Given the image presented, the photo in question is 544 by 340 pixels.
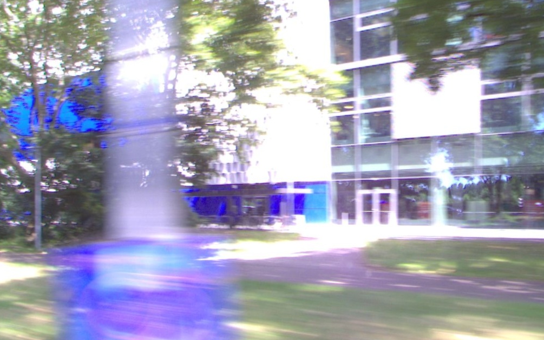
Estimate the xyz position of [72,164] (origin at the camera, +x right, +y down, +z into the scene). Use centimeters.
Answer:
(-893, -15, 2537)

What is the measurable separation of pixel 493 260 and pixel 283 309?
11.0 metres

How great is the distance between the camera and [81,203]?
100 ft

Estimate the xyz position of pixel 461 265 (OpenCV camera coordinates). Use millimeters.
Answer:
(5490, 2620, 14710)

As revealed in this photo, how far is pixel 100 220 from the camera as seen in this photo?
30539mm

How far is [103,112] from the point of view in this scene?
24.9 metres

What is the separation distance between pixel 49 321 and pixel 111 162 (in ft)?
59.5

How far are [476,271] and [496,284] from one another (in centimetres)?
248

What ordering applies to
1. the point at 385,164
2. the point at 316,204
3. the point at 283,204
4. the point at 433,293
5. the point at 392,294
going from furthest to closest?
the point at 385,164
the point at 316,204
the point at 283,204
the point at 433,293
the point at 392,294

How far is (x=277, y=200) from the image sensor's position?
127 feet

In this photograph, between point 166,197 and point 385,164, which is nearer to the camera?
point 166,197

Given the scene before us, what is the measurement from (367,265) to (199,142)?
1233 centimetres

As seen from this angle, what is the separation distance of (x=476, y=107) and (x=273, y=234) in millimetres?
13576

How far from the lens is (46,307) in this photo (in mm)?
7444

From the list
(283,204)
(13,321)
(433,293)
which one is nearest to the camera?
(13,321)

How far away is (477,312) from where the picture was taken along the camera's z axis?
665 cm

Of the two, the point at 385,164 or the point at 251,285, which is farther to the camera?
the point at 385,164

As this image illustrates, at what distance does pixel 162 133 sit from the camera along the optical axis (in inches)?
112

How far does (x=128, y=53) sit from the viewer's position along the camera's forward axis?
9.11ft

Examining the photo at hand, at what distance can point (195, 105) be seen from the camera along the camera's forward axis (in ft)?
88.6

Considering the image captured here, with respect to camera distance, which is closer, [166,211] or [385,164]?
[166,211]

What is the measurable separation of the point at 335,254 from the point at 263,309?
462 inches

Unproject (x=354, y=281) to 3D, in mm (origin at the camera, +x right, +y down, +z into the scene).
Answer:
(1840, 2387, 11580)
